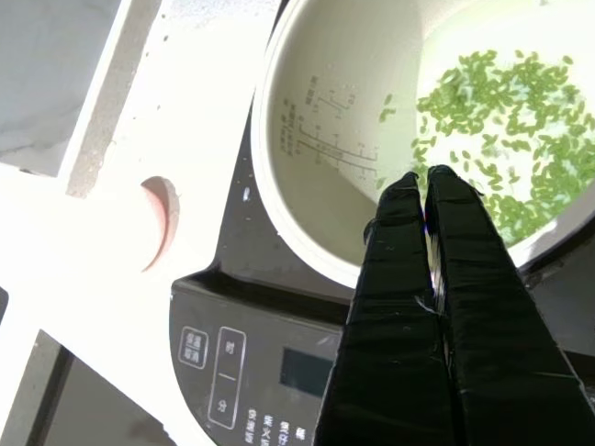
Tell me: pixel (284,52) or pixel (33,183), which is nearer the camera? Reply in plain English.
Of pixel (284,52) and pixel (33,183), the lower depth value goes to pixel (284,52).
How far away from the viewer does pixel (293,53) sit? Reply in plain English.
The distance from the camera to pixel (293,53) is 35.9 cm.
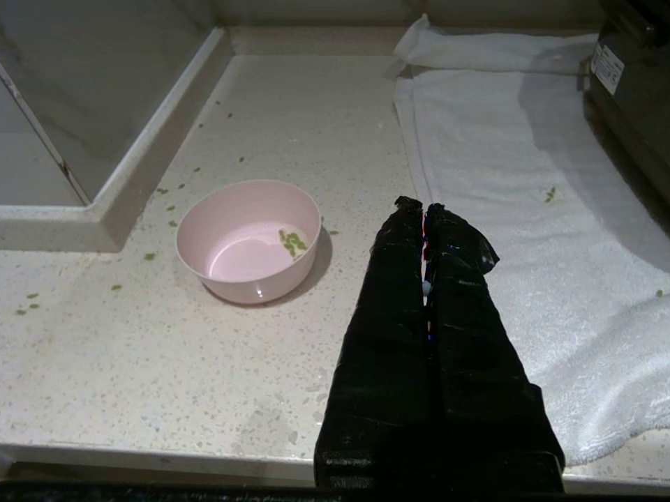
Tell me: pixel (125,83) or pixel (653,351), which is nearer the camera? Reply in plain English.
Of pixel (125,83) and pixel (653,351), the lower depth value goes to pixel (653,351).
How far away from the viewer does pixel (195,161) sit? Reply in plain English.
The distance from the camera to pixel (195,161) is 52.1 cm.
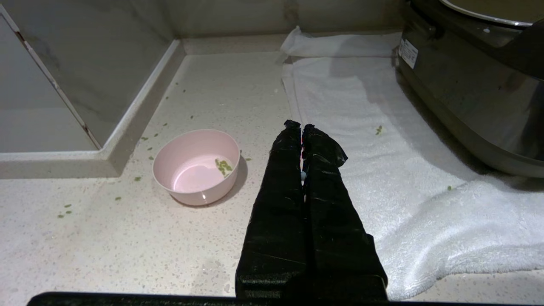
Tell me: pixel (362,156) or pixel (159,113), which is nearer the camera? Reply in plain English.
Of pixel (362,156) and pixel (159,113), the lower depth value goes to pixel (362,156).
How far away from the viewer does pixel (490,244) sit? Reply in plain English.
The distance from the camera to pixel (490,244) is 30.3 cm.
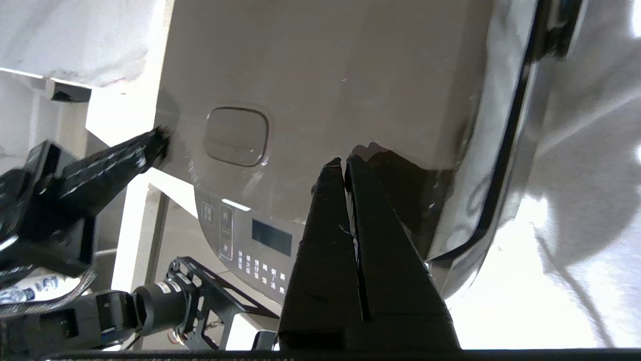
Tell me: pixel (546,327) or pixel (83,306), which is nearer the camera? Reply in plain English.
Of pixel (546,327) and pixel (83,306), the lower depth value goes to pixel (546,327).
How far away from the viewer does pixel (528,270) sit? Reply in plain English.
The distance from the camera to pixel (528,270) is 28.8 cm.
